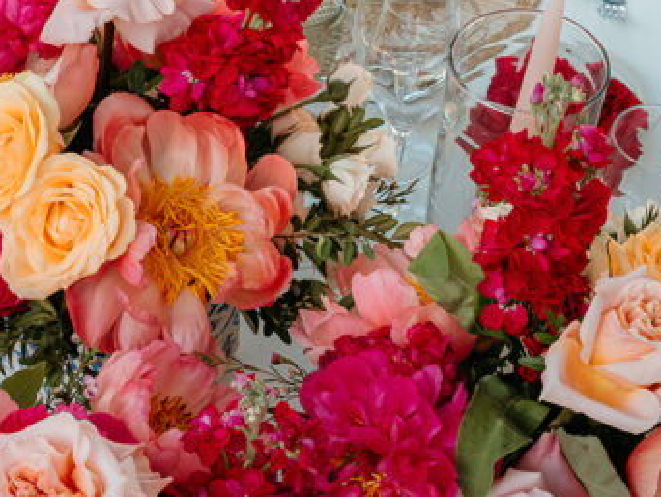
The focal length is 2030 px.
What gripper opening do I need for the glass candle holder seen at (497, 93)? The glass candle holder seen at (497, 93): about 12cm.
